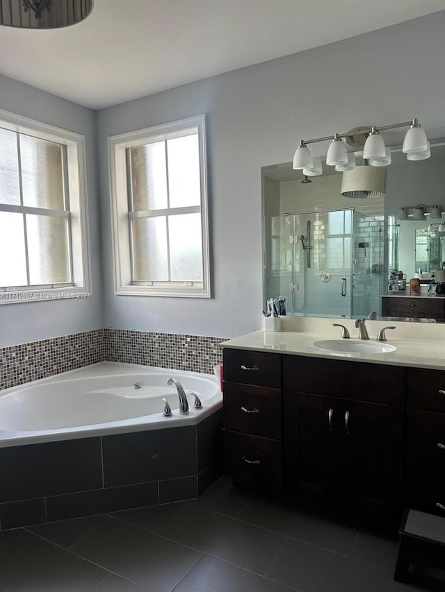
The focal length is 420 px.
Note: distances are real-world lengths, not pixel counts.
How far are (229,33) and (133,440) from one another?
233cm

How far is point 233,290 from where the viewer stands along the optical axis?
299 centimetres

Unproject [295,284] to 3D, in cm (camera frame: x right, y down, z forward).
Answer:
(47, -7, 273)

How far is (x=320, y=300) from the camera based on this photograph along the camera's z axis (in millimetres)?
2645

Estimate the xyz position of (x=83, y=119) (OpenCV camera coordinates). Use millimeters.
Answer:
(-1128, -1436, 3400)

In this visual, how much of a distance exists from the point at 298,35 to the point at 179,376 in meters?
2.35

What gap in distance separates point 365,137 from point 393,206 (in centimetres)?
44

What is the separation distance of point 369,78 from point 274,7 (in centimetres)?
69

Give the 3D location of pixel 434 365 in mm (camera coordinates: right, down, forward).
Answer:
(903, 297, 1783)

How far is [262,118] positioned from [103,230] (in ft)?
5.30

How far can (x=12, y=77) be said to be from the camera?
9.29 ft

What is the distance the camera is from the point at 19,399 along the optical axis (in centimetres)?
280

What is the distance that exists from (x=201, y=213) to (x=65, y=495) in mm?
1975

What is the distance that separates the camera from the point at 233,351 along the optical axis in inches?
89.7

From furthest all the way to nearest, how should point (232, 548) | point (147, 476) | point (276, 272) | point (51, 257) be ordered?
point (51, 257) > point (276, 272) > point (147, 476) > point (232, 548)

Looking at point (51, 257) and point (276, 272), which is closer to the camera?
point (276, 272)

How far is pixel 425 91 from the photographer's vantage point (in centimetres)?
230

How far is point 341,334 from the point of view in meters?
2.55

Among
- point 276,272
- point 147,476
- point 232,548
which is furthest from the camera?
point 276,272

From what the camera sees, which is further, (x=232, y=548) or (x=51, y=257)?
(x=51, y=257)

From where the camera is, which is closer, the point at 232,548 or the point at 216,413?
the point at 232,548

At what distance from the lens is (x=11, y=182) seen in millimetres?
2996

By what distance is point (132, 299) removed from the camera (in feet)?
11.4
